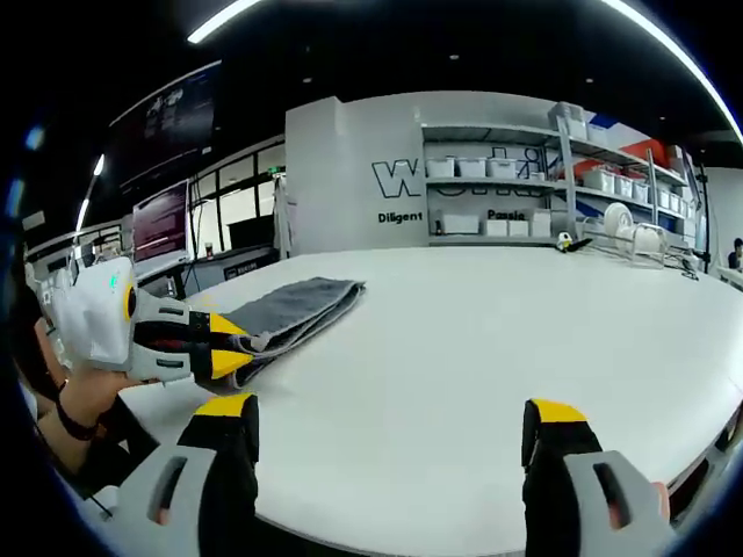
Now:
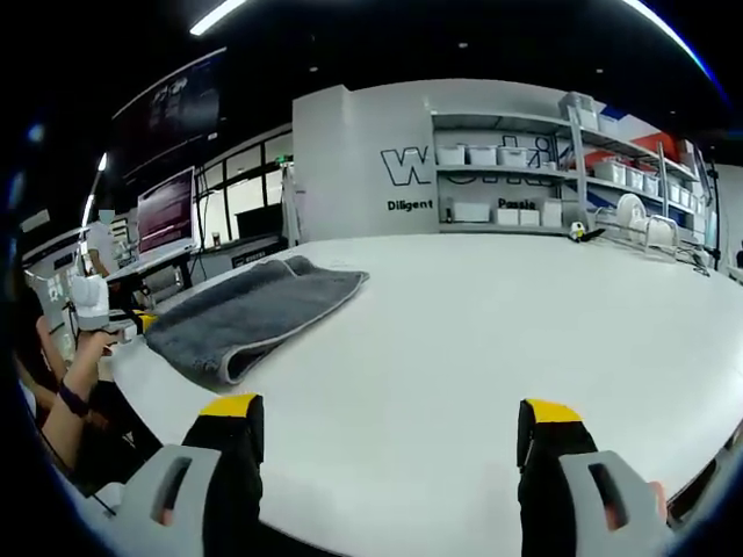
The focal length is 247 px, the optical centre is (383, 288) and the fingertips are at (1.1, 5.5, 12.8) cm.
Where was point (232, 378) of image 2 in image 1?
[239, 385]
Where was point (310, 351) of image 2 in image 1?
[311, 359]
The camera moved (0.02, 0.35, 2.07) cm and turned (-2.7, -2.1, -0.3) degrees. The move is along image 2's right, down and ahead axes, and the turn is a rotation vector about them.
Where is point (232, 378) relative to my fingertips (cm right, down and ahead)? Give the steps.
Match in image 1: (239, 385)
Lens distortion: too large to triangulate
Estimated depth ≈ 20.0 cm
Right of the camera ≈ -15.0 cm
Down from the camera ≈ 9.0 cm
Offset = (right, down, depth) - fingertips = (-15.0, 9.0, 20.0) - (1.1, 5.5, 12.8) = (-16.1, 3.5, 7.2) cm
Between the fingers? no
